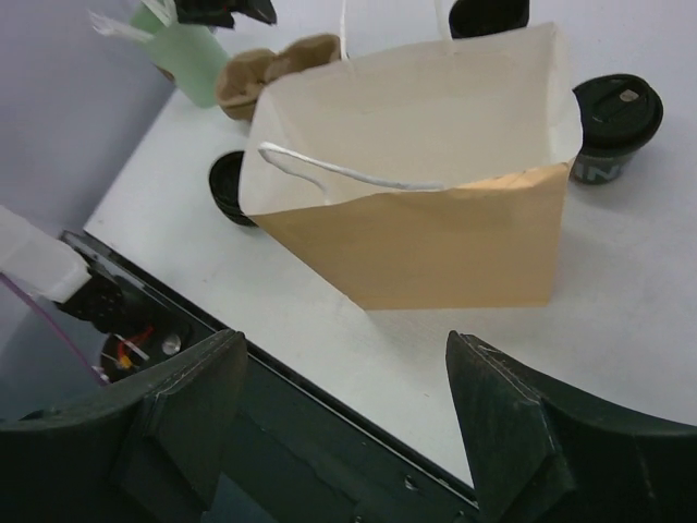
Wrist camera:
**Question:** Should the takeout coffee go down or up in the frame in order to reach the paper bag at pixel <436, 251>?
**Answer:** down

**Question:** Is the paper bag at pixel <436, 251> narrow enough relative to a 10 cm gripper opening? True or false?
**Answer:** False

**Question:** Relative to the takeout coffee, tell me if the paper bag at pixel <436, 251> is right or left in the image.
**Answer:** left

